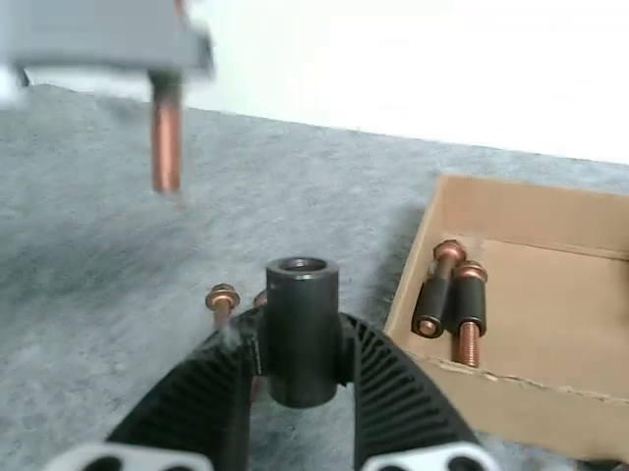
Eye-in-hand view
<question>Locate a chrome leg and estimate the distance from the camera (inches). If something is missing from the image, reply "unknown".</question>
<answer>unknown</answer>
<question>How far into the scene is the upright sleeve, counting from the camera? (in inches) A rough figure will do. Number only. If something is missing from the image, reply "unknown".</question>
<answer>4</answer>
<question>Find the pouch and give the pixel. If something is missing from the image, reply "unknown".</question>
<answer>unknown</answer>
